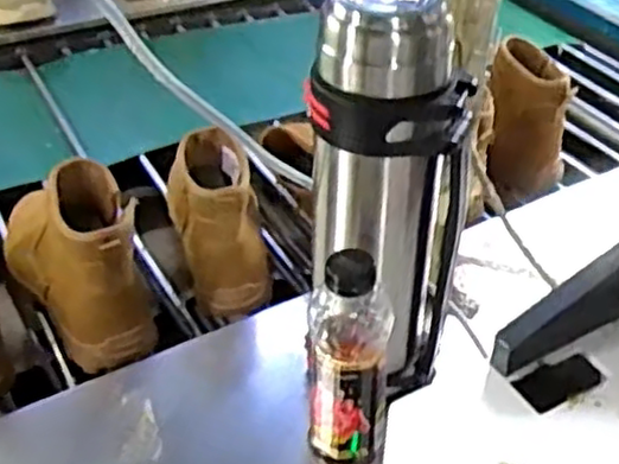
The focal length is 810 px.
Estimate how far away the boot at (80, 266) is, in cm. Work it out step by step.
Endpoints: (35, 190), (149, 354)
Real size ≈ 20.7 cm
Size in pixels = √((149 − 35)² + (354 − 190)²) = 200 px
Distance from the camera = focal length × real size / size in pixels = 810 × 20.7 / 200 = 83.8 cm
